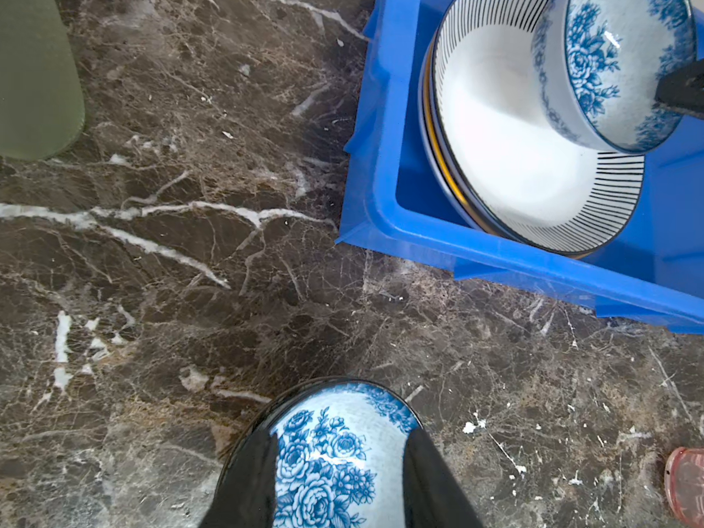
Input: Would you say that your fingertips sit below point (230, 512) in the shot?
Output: No.
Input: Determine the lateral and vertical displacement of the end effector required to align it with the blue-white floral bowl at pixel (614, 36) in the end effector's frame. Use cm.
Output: It's 19.9 cm right and 9.4 cm up.
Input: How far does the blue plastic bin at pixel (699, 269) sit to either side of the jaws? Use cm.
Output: I'd say 33.7 cm right.
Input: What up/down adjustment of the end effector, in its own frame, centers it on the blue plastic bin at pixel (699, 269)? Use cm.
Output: Go 8.4 cm down.
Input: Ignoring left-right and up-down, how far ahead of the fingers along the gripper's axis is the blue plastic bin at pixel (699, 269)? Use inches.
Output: 9.0 in in the pointing direction.
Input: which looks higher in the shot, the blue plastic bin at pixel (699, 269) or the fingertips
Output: In the shot, the blue plastic bin at pixel (699, 269) appears higher than the fingertips.
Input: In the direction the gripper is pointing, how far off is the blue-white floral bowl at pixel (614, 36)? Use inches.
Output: Roughly 9.0 in ahead of the tips.
